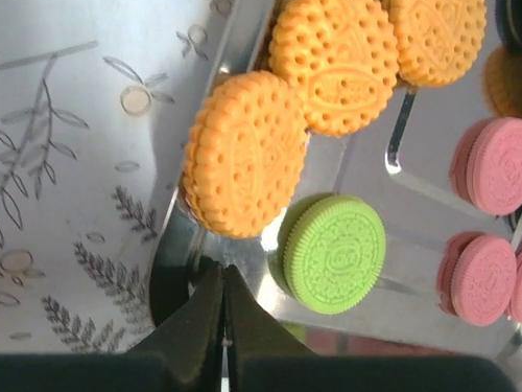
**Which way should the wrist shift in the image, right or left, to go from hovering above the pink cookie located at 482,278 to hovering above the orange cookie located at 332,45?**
left

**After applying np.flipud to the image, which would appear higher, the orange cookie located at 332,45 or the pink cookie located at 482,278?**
the pink cookie

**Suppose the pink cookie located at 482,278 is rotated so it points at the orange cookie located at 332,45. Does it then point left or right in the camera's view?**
left

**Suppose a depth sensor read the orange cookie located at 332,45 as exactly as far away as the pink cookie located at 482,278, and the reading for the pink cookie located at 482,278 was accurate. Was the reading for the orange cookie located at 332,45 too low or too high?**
too high

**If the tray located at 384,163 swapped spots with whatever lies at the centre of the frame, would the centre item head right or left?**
right

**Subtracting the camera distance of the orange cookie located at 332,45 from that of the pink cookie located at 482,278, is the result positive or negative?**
positive

